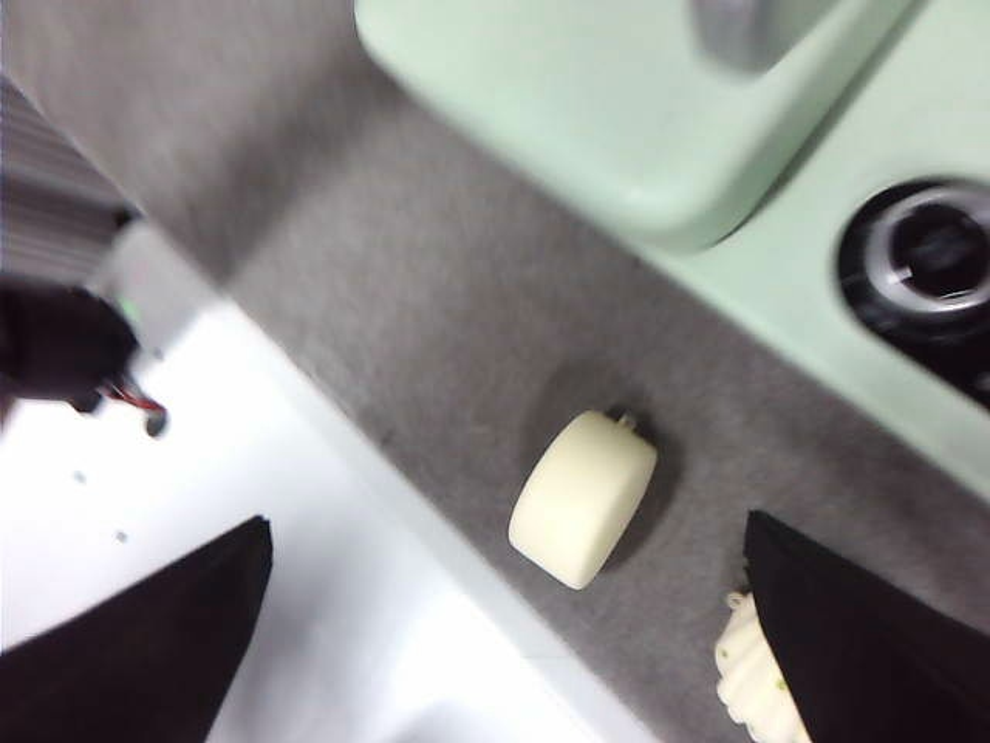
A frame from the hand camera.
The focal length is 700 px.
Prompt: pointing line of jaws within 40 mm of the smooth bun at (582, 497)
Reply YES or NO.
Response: NO

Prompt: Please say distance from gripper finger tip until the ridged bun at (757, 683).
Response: ~157 mm

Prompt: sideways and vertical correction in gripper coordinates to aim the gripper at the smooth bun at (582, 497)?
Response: right: 26 mm; down: 59 mm

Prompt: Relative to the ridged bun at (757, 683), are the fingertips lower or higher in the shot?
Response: higher

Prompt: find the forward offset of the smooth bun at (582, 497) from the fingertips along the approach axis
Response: ~109 mm

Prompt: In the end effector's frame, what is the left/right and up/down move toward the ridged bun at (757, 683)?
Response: right: 82 mm; down: 110 mm

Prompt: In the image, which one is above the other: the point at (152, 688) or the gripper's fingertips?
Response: the gripper's fingertips

